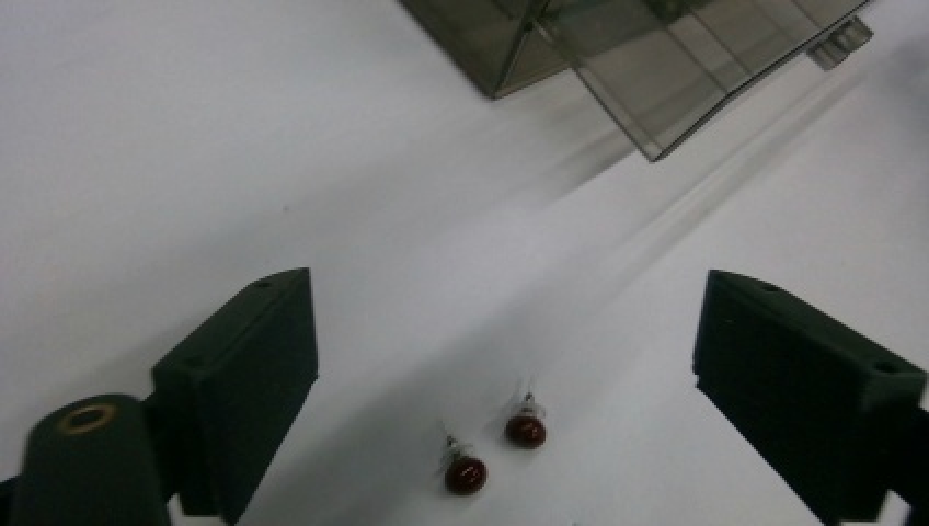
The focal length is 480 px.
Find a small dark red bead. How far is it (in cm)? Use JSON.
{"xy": [465, 474], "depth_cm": 13.0}
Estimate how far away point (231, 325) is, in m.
0.072
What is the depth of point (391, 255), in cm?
15.6
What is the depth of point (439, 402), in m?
0.142
